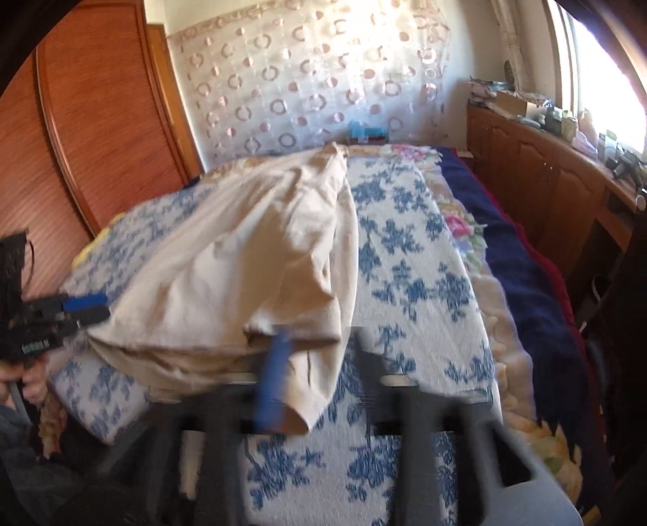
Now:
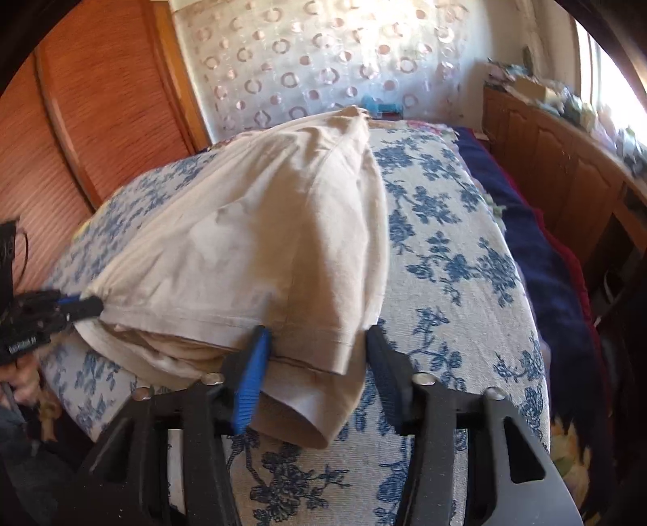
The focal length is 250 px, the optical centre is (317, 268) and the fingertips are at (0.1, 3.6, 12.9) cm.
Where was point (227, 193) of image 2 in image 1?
[222, 228]
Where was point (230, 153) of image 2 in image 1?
[223, 190]
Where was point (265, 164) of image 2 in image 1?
[255, 202]
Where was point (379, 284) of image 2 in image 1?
[349, 307]
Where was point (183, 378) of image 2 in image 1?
[194, 385]
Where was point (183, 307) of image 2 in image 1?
[191, 328]
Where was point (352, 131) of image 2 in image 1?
[330, 169]
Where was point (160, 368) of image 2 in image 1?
[172, 378]
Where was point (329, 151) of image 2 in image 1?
[310, 192]
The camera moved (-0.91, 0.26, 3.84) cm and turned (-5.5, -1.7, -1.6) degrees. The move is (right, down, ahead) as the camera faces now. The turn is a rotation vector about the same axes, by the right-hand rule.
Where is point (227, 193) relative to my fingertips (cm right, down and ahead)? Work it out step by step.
Match in image 1: (222, 228)
Lens distortion: too large to triangulate
Depth ≈ 21.6 cm
Right of the camera ≈ -8.4 cm
Down from the camera ≈ -7.0 cm
Offset = (right, down, depth) - fingertips = (-8.4, -7.0, 21.6) - (0.1, 3.6, 12.9) = (-8.5, -10.6, 8.7) cm
Would closing now pinch that exact spot? no
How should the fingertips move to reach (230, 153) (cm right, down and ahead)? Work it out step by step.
Match in image 1: (223, 190)
Lens distortion: too large to triangulate
Depth ≈ 27.2 cm
Right of the camera ≈ -10.7 cm
Down from the camera ≈ -14.2 cm
Offset = (right, down, depth) - fingertips = (-10.7, -14.2, 27.2) - (0.1, 3.6, 12.9) = (-10.8, -17.8, 14.3) cm
Would closing now pinch that exact spot? no
